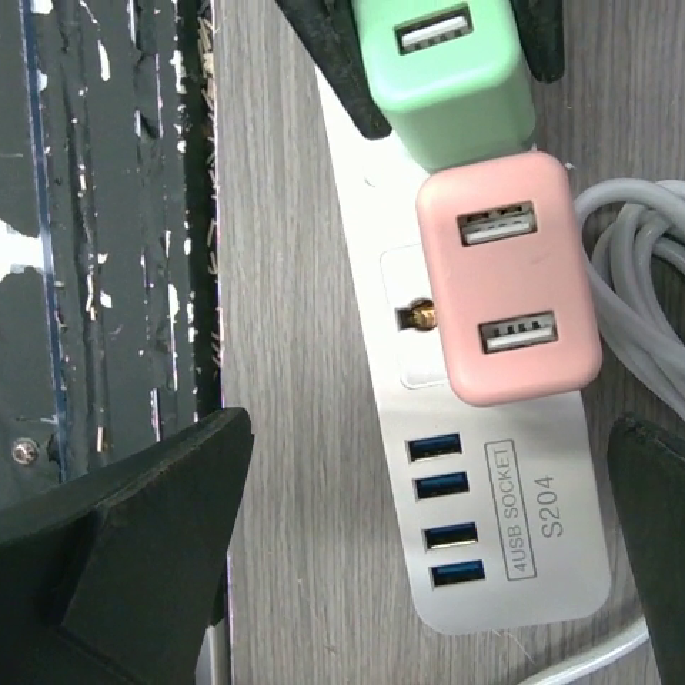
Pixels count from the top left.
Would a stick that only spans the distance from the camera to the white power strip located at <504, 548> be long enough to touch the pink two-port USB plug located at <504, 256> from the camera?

Yes.

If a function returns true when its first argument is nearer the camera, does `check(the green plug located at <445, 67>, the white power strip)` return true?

Yes.

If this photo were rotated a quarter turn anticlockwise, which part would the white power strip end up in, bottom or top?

Top.

